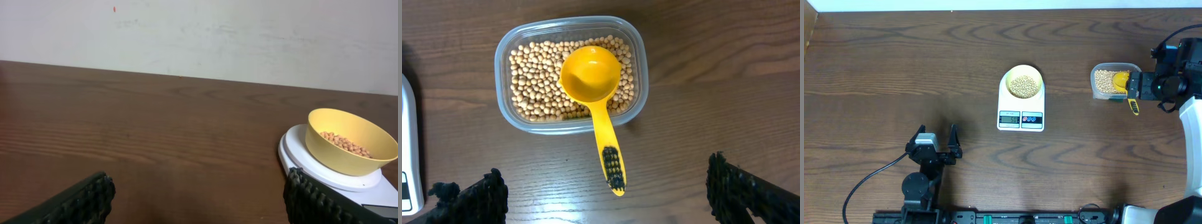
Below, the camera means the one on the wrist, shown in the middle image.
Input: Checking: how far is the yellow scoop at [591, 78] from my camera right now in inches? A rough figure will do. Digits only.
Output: 9
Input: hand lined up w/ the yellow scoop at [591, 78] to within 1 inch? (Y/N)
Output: Y
